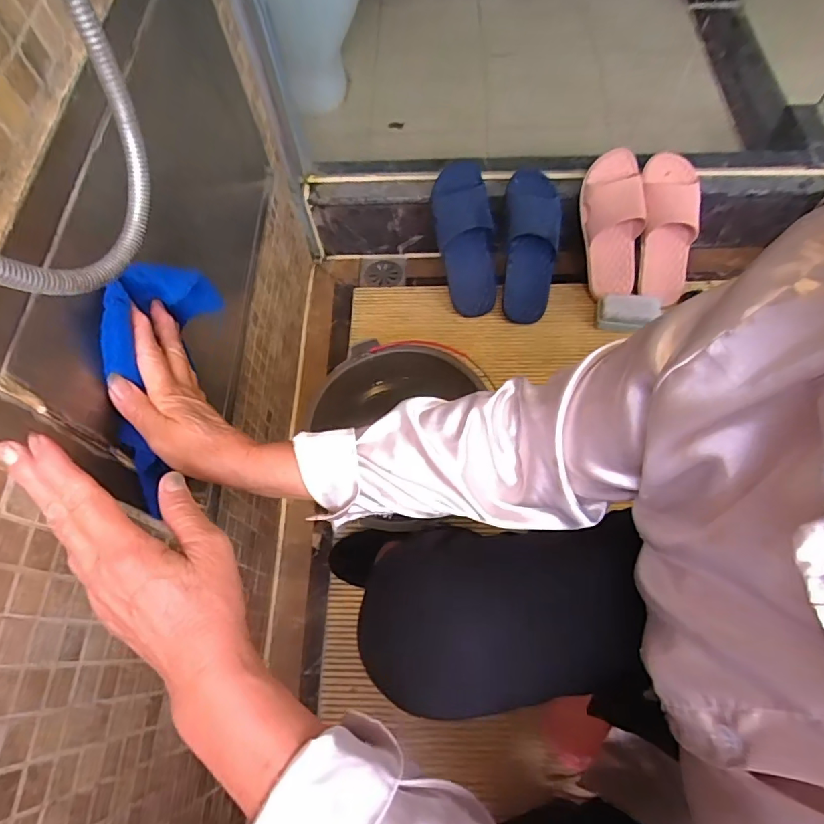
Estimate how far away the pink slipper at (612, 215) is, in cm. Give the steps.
Edges: (606, 152), (624, 294)
Real size across the line of sight ≈ 27.7 cm
Size in the image = sqrt((624 - 606)^2 + (294 - 152)^2) = 143 px
Focal length ≈ 500 px
Distance = focal length * real size / size in the image = 500 * 27.7 / 143 = 96.9 cm
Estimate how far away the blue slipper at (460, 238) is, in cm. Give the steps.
Edges: (453, 162), (479, 316)
Real size across the line of sight ≈ 31.5 cm
Size in the image = sqrt((479 - 453)^2 + (316 - 162)^2) = 156 px
Distance = focal length * real size / size in the image = 500 * 31.5 / 156 = 101.0 cm
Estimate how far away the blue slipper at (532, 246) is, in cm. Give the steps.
Edges: (535, 170), (529, 324)
Real size across the line of sight ≈ 30.9 cm
Size in the image = sqrt((535 - 529)^2 + (324 - 170)^2) = 154 px
Distance = focal length * real size / size in the image = 500 * 30.9 / 154 = 100.3 cm
